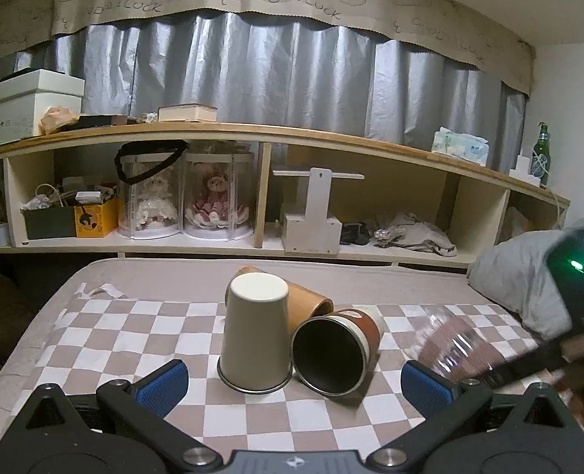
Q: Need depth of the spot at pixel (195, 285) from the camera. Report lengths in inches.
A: 23 inches.
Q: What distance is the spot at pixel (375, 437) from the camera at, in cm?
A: 25 centimeters.
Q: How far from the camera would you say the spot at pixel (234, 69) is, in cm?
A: 90 centimeters.
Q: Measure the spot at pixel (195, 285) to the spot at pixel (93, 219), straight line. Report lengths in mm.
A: 402 millimeters.
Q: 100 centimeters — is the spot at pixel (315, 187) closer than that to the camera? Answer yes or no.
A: Yes.
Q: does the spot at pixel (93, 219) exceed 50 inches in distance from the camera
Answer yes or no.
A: No.
